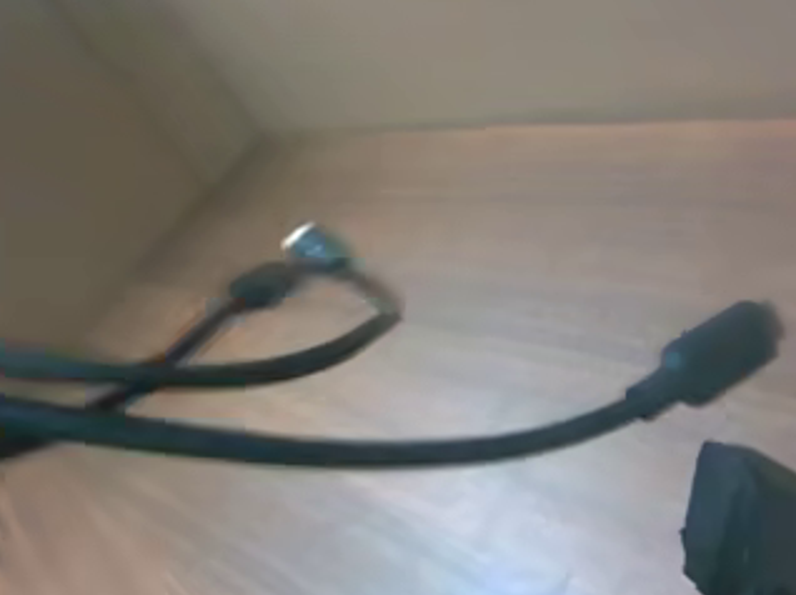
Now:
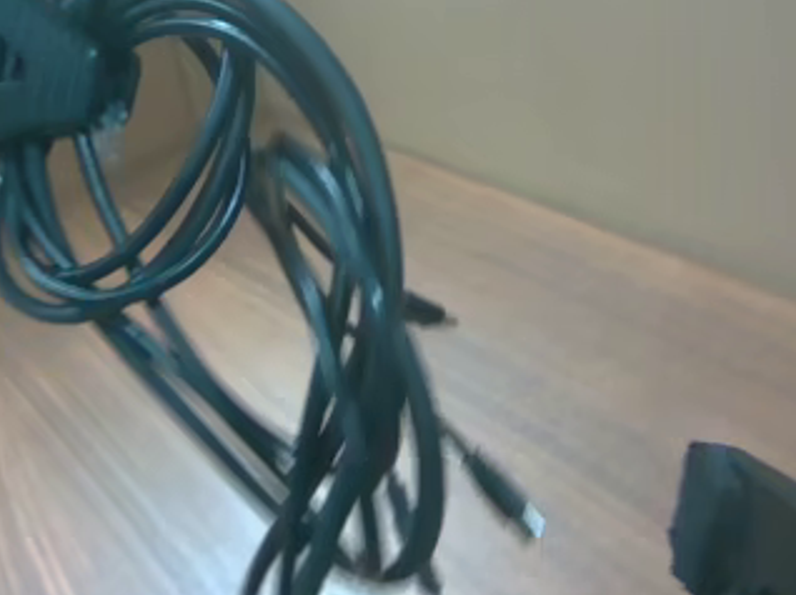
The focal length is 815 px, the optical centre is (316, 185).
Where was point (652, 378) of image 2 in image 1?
[722, 253]
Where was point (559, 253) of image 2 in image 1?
[587, 166]
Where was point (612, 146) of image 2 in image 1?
[594, 42]
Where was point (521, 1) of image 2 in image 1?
out of view
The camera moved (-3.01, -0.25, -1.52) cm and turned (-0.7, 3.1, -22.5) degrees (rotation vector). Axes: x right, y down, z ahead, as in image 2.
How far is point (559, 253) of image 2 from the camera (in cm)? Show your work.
Match in image 1: (587, 166)
Lens distortion: small
Corrected for the turn = (587, 166) rotated by (0.7, -3.1, 22.5) degrees = (529, 252)
Disparity in x = 529 - 559 = -30 px
Pixels from centre = 529 - 316 = 213 px
Depth = (focal length * move right - pixels from centre * move ahead) / disparity = (815 * (-3.01) - 213 * (-1.52)) / (-30) = (-2453.15 - (-323.76)) / (-30) = -2129.39 / (-30) = 71.0 cm
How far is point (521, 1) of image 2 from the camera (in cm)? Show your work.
Match in image 1: out of view, so can't triangulate
Depth by eye: about 70.9 cm
